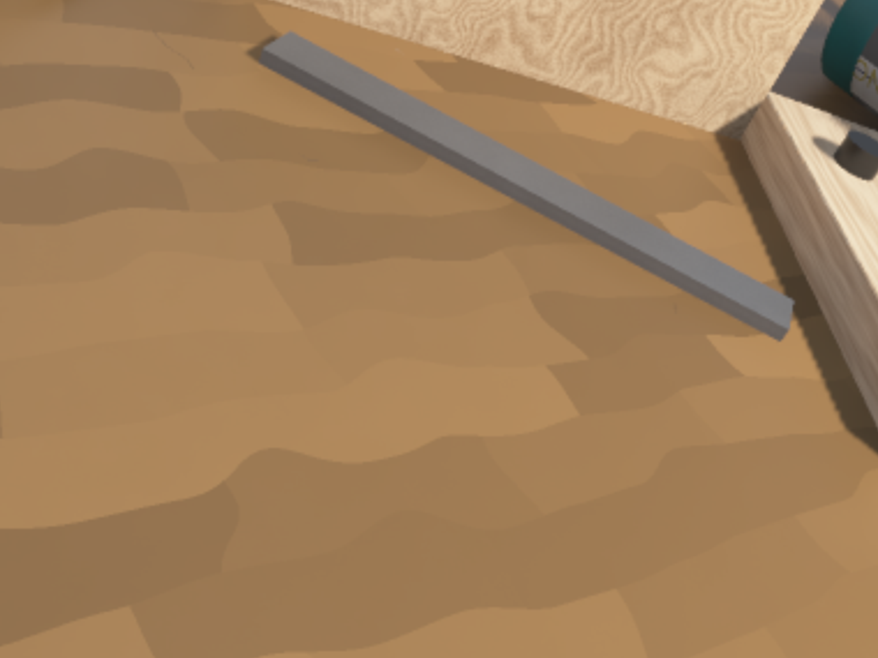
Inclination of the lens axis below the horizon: 35°
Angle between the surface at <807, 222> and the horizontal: 90°
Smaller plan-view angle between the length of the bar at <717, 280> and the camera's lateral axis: 20°
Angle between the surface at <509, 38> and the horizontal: 90°
